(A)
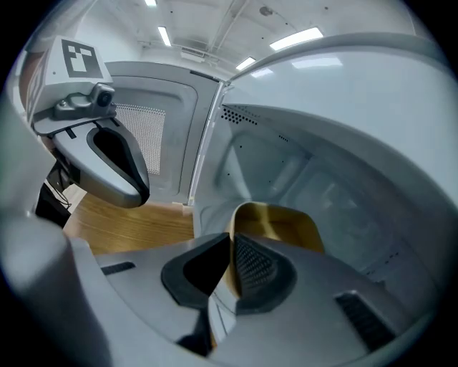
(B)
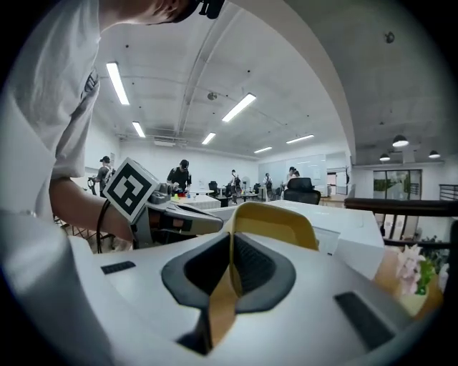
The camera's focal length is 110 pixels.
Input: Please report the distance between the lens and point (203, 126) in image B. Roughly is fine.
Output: 453 centimetres
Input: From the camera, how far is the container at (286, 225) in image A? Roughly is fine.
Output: 16 centimetres
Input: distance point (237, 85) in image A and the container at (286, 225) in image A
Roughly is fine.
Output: 21 centimetres
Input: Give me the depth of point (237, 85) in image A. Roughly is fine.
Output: 9 centimetres
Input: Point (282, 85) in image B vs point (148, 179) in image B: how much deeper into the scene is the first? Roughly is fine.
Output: 199 centimetres
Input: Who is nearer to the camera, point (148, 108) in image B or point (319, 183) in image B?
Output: Point (148, 108) in image B
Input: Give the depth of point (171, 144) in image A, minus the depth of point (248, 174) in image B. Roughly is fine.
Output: -688 centimetres
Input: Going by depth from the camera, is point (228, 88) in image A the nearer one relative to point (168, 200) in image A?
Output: Yes
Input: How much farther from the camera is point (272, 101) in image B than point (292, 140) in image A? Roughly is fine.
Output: 264 centimetres
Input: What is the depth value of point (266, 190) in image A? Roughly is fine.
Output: 29 centimetres
